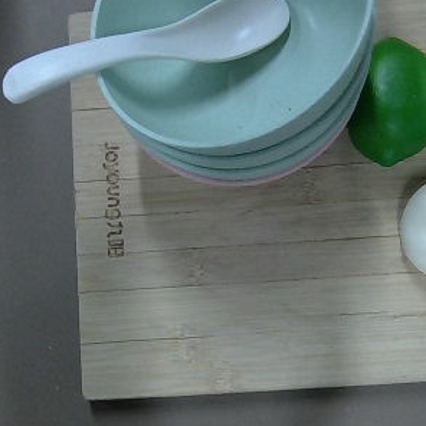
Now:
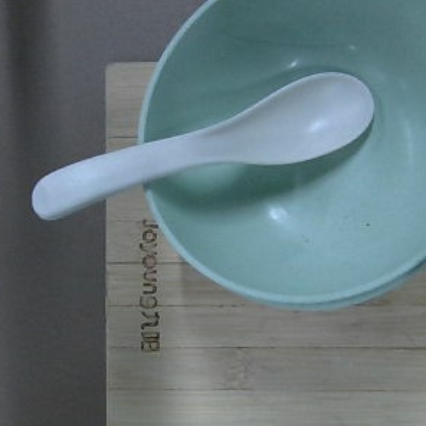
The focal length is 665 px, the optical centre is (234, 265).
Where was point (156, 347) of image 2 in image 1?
[121, 252]
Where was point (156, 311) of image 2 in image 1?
[119, 221]
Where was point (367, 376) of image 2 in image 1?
[308, 265]
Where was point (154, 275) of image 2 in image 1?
[117, 190]
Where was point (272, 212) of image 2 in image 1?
[212, 108]
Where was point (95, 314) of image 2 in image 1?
[67, 232]
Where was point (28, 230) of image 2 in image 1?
[4, 161]
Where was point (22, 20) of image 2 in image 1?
out of view
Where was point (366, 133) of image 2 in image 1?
[284, 36]
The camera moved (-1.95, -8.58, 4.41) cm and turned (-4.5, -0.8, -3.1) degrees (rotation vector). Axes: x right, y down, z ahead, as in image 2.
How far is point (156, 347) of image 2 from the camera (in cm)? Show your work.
Match in image 1: (121, 252)
Lens distortion: small
With the camera's turn undone = (121, 252) rotated by (4.5, 0.8, 3.1) degrees = (132, 194)
Parallax in y = 194 - 347 = -153 px
Pixels from centre = 194 - 265 = -71 px
Depth = (focal length · move down - pixels from centre · move ahead) / parallax = (665 · (-8.58) - (-71) · 4.41) / (-153) = (-5705.7 - (-313.11)) / (-153) = -5392.59 / (-153) = 35.2 cm
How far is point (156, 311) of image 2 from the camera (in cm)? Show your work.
Match in image 1: (119, 221)
Lens distortion: small
With the camera's turn undone = (119, 221) rotated by (4.5, 0.8, 3.1) degrees = (132, 162)
Parallax in y = 162 - 311 = -149 px
Pixels from centre = 162 - 265 = -103 px
Depth = (focal length · move down - pixels from centre · move ahead) / parallax = (665 · (-8.58) - (-103) · 4.41) / (-149) = (-5705.7 - (-454.23)) / (-149) = -5251.47 / (-149) = 35.2 cm
